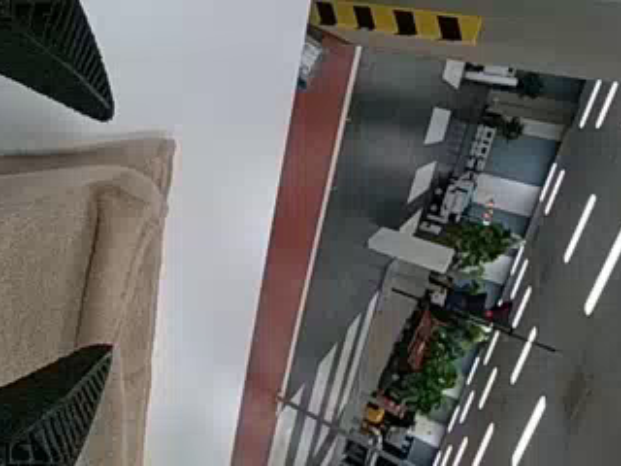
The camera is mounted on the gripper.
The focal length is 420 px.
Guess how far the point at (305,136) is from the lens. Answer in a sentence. The point at (305,136) sits about 2.5 m away.
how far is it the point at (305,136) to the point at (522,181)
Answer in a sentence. It's about 12.7 m.
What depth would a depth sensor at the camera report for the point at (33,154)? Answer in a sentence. The depth is 0.2 m.
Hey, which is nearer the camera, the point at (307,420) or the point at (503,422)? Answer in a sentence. It looks like the point at (307,420) is nearer.
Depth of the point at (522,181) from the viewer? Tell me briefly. Approximately 13.3 m.
